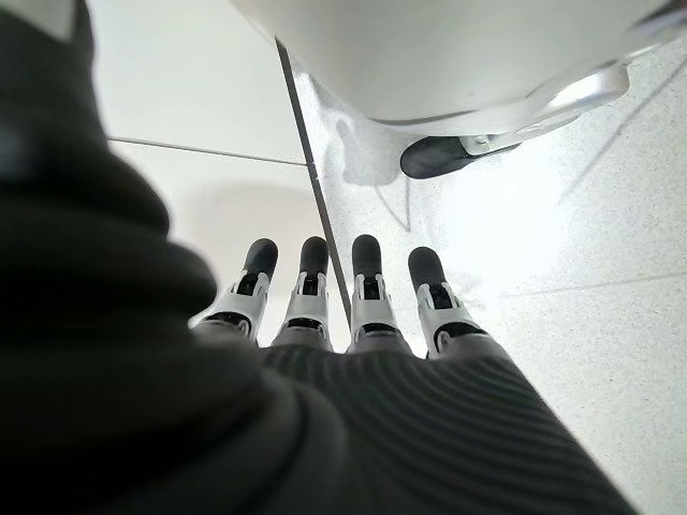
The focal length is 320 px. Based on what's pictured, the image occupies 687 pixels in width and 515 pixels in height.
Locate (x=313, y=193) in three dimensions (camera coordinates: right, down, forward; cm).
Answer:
(-0.2, -11.0, 53.2)

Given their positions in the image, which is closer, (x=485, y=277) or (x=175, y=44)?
(x=175, y=44)

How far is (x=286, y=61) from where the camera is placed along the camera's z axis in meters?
0.524

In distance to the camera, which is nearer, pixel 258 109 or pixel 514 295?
pixel 258 109

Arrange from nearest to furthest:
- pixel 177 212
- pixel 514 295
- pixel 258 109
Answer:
1. pixel 177 212
2. pixel 258 109
3. pixel 514 295

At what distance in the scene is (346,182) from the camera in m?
0.578

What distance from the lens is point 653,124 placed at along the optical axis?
41.6 cm

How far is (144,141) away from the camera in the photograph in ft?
0.843

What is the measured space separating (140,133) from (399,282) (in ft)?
1.500

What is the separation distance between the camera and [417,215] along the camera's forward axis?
1.798 ft

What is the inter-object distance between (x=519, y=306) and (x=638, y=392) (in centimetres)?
20.8

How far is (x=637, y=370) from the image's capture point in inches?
18.54

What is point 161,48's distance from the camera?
291 millimetres

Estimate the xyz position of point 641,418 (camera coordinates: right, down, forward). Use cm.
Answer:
(50.1, 24.5, 47.8)

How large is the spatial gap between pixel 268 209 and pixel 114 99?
194 mm

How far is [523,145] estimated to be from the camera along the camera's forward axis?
18.70 inches

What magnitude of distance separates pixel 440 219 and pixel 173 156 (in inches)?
16.53

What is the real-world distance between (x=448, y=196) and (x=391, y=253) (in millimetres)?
132

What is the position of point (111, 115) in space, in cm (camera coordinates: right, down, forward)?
(-14.9, -10.6, 23.6)

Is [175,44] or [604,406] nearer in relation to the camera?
[175,44]

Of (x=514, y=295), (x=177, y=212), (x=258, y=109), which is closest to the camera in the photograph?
(x=177, y=212)

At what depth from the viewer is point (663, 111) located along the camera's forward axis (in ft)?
1.341
